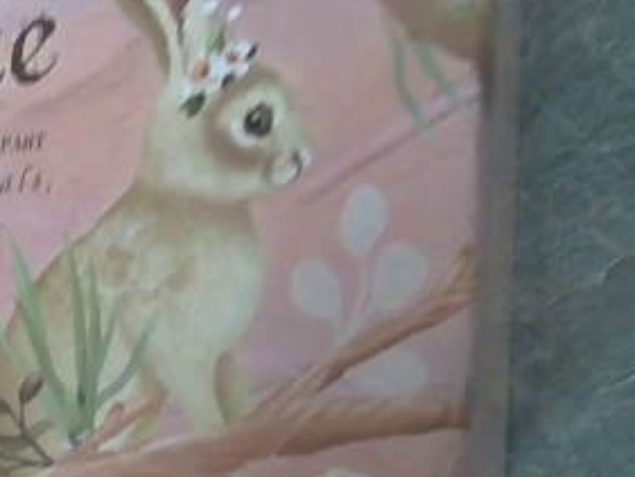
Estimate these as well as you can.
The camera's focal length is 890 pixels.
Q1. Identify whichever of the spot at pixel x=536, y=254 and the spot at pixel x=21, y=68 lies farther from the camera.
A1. The spot at pixel x=536, y=254.

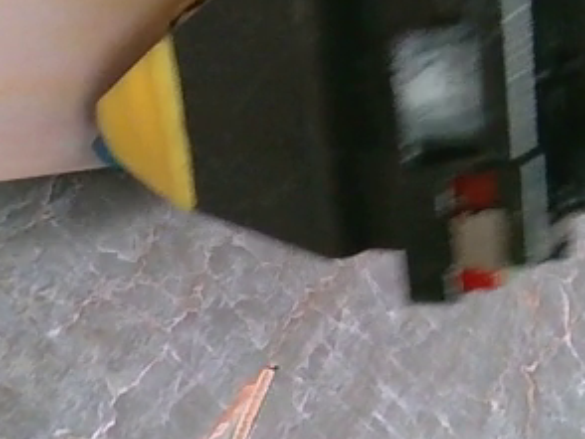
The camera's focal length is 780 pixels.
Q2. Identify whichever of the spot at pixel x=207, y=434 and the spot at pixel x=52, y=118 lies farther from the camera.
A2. The spot at pixel x=207, y=434.

